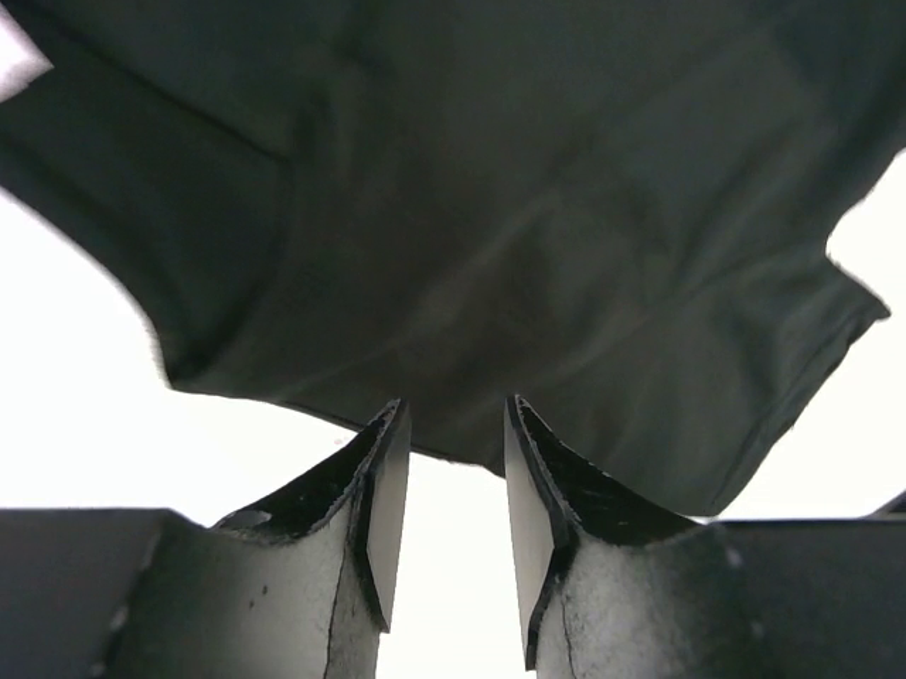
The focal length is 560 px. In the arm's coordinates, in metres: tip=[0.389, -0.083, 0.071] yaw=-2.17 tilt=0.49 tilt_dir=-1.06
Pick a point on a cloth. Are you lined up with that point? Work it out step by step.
Cloth: pixel (538, 212)
Spot straight below the gripper: (418, 324)
Offset right in the picture ≈ 0.045 m
Offset up in the picture ≈ 0.038 m
Picture right, in the arm's axes = (cos(yaw), sin(yaw)) = (cos(-2.17), sin(-2.17)) = (-0.564, -0.826)
Picture up, in the arm's axes = (-sin(yaw), cos(yaw)) = (0.826, -0.564)
Move = offset right * picture right + offset up * picture up = 0.045 * (-0.564, -0.826) + 0.038 * (0.826, -0.564) = (0.006, -0.059) m
Goal = tip + move = (0.389, -0.083) + (0.006, -0.059) = (0.395, -0.142) m
Distance to move = sqrt(0.006^2 + (-0.059)^2) = 0.059 m
Lined up (within 0.02 m)? 0.059 >= 0.02, so no
